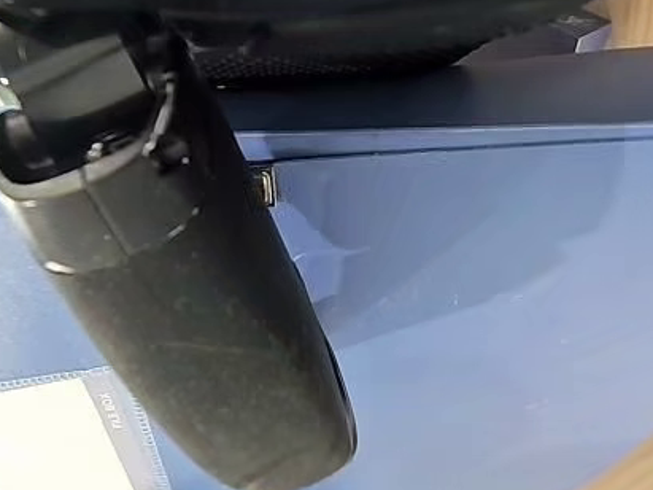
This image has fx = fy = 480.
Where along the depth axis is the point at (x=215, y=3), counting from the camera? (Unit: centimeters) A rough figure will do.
It's 5 cm away.
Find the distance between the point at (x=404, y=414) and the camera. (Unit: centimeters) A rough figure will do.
Close to 16 cm.
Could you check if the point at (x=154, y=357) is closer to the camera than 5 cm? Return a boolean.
false
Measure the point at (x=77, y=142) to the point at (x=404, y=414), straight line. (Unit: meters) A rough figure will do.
It comes to 0.13 m.
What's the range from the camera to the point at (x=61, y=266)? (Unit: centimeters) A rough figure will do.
Estimated at 6 cm.
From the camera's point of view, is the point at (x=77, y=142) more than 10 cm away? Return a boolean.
false
